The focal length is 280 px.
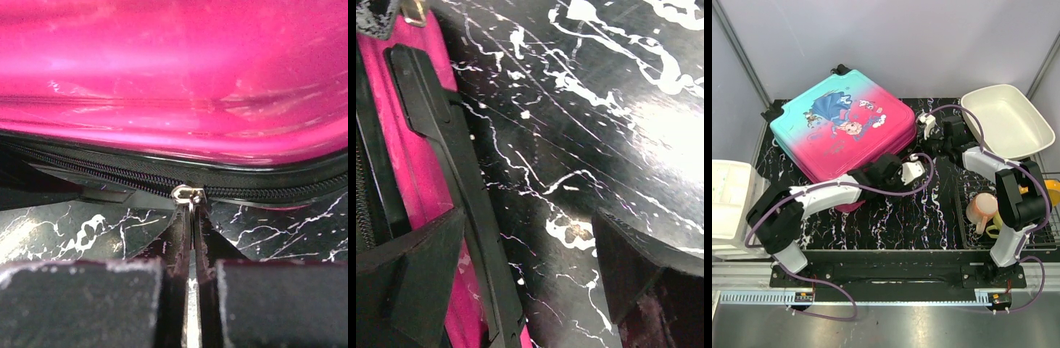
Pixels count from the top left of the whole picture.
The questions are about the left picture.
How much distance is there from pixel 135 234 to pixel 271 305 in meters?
0.250

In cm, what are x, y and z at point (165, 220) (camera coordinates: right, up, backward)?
(-0.8, -4.3, -26.4)

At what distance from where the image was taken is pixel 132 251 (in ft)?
0.886

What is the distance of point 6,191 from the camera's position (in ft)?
0.512

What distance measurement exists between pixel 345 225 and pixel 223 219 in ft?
0.315

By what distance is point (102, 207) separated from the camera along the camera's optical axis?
0.293 metres

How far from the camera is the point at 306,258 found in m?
0.212

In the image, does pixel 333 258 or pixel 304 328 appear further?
pixel 333 258

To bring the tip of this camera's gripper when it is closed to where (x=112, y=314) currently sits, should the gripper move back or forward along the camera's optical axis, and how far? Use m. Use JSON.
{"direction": "back", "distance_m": 0.113}

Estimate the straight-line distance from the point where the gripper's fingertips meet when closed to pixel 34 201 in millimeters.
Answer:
97

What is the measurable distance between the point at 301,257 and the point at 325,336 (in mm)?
209

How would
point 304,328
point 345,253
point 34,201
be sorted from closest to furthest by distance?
1. point 304,328
2. point 34,201
3. point 345,253

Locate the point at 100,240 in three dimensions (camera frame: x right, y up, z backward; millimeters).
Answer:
(-72, -66, -286)

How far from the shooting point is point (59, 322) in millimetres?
31

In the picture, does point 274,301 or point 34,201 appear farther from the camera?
point 34,201

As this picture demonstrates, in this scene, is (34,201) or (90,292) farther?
(34,201)

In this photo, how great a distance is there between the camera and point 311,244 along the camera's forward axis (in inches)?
8.36

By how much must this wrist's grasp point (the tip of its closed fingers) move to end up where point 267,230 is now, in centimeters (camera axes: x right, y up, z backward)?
(6.6, -2.5, -7.9)

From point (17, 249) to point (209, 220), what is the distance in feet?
0.935

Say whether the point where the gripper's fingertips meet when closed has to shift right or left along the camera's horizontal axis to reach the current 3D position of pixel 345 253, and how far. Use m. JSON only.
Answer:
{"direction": "right", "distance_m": 0.118}

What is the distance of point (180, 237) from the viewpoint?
0.329 ft

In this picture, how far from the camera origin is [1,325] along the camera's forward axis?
32mm

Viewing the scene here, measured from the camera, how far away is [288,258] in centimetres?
21.6

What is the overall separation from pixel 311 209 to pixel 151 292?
208mm

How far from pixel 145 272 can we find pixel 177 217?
8.3cm

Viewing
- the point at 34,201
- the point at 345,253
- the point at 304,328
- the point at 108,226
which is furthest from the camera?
the point at 108,226

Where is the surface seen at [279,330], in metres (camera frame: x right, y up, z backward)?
(0.011, -0.017, -0.029)
